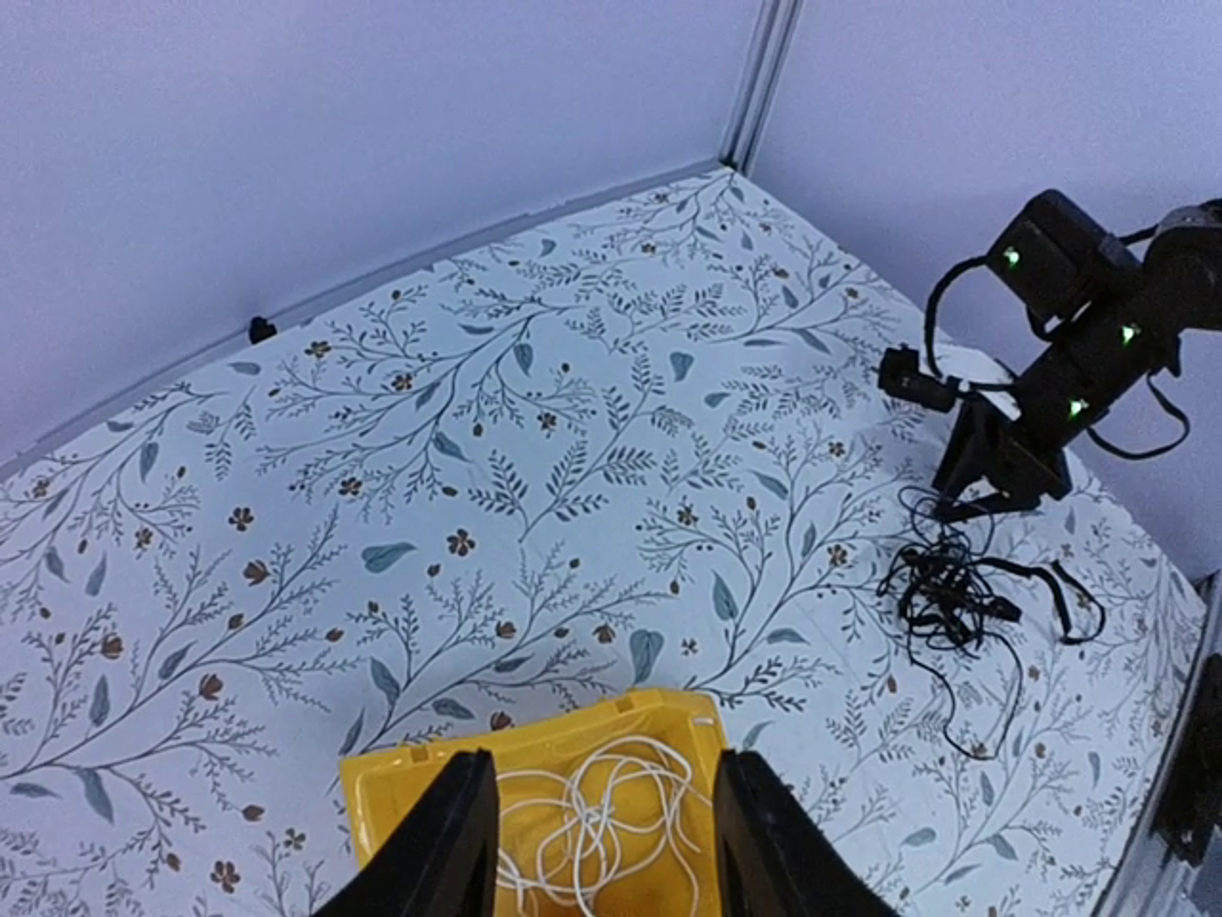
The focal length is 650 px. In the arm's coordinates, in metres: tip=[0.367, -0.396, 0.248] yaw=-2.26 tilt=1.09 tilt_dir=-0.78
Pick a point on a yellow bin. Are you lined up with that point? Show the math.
Yellow bin: at (384, 782)
Where the gripper would land, going straight down: (527, 834)
Offset right in the image ≈ -0.062 m
Offset up in the image ≈ 0.014 m
Image right, in the arm's axes = (cos(yaw), sin(yaw)) = (cos(-2.26), sin(-2.26)) = (-0.636, -0.772)
Image up, in the arm's axes = (-sin(yaw), cos(yaw)) = (0.772, -0.636)
Move = offset right · image right + offset up · image up = -0.062 · (-0.636, -0.772) + 0.014 · (0.772, -0.636) = (0.050, 0.039) m
Target = tip + move = (0.367, -0.396) + (0.050, 0.039) = (0.417, -0.357) m
Distance to move = √(0.050² + 0.039²) = 0.063 m
Lined up (within 0.02 m)? 0.063 ≥ 0.02, so no
